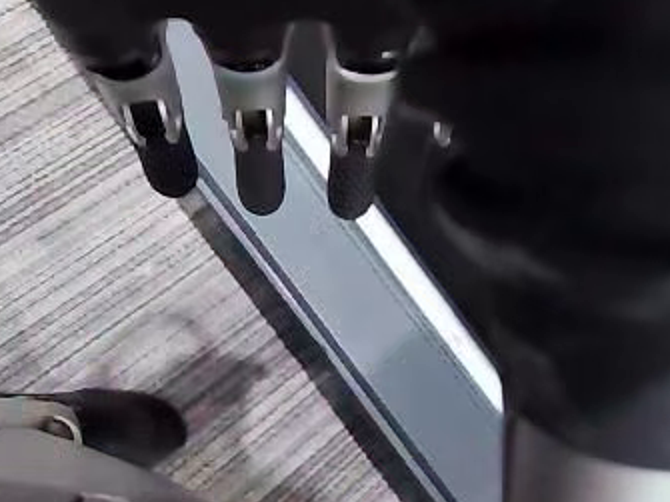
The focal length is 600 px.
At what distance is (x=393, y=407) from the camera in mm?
464

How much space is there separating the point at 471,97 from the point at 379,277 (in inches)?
16.61

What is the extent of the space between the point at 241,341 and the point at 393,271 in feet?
0.555

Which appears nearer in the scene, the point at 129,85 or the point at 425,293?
the point at 129,85

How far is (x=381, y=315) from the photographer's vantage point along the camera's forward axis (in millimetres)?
477

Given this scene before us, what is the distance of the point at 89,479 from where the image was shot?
19.9 centimetres

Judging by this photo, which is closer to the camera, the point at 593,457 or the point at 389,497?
the point at 593,457

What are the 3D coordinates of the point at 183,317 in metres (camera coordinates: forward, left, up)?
(0.557, 0.139, -0.061)

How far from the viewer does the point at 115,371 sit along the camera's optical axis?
53.0 centimetres

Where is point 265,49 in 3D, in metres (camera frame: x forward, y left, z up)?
(0.130, 0.014, 0.040)

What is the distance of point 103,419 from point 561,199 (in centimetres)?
52.3

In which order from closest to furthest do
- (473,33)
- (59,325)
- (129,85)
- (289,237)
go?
(473,33) < (129,85) < (289,237) < (59,325)

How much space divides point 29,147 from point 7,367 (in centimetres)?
19.7

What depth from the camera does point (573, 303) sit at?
0.066 m

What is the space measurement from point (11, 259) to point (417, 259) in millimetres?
351

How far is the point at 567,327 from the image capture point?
0.068 meters

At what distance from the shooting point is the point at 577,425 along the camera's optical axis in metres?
0.074

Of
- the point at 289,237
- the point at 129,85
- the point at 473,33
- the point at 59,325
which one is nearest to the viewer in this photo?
the point at 473,33

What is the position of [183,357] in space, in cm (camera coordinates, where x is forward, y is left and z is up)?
(54.8, 13.8, -9.7)

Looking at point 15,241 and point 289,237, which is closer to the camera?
point 289,237

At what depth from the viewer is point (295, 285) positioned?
0.463m

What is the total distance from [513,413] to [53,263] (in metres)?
0.535

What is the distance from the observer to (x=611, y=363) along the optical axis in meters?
0.067
